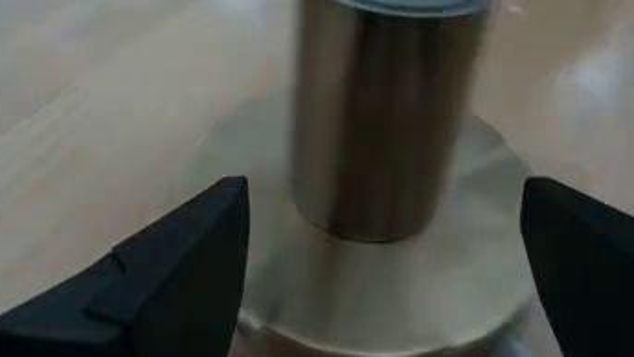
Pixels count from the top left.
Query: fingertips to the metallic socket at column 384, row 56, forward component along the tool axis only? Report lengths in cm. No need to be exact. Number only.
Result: 2
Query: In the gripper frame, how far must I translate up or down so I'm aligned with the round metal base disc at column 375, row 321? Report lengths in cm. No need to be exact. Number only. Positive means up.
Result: -4
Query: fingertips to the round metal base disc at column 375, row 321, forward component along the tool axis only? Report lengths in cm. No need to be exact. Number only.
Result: 1
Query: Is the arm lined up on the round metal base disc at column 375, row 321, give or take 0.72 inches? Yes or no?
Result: no
